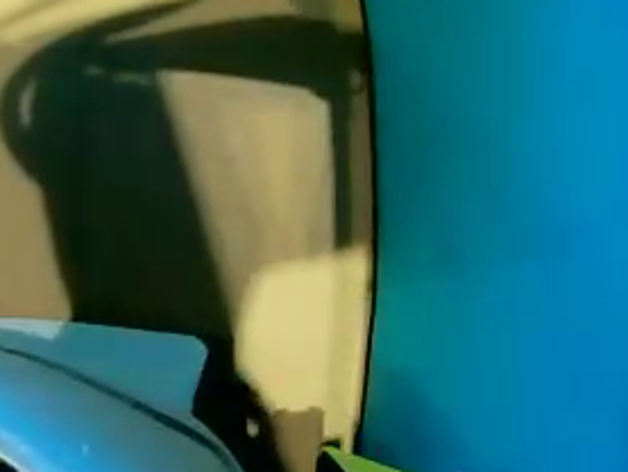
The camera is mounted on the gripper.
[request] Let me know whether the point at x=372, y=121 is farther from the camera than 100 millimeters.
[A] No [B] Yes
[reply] [B]
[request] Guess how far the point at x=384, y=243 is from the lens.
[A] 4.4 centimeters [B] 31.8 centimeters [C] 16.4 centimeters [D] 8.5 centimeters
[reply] [C]
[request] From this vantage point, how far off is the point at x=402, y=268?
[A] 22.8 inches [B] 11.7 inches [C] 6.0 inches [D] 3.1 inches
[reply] [C]
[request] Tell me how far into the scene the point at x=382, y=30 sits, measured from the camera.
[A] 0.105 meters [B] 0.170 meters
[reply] [B]
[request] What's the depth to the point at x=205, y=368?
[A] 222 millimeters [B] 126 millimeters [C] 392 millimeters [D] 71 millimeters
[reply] [B]
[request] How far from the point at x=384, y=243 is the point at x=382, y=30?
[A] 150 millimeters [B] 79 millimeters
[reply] [B]
